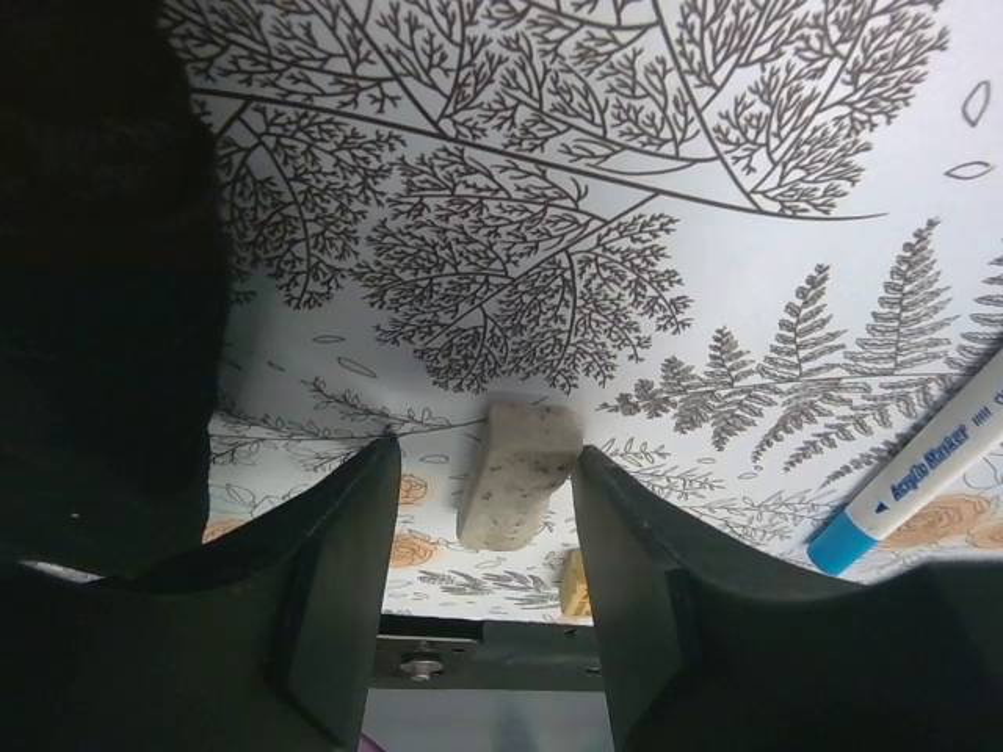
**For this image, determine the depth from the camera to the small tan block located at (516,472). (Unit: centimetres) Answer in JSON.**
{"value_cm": 14.0}

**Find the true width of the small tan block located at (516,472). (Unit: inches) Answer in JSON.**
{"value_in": 0.8}

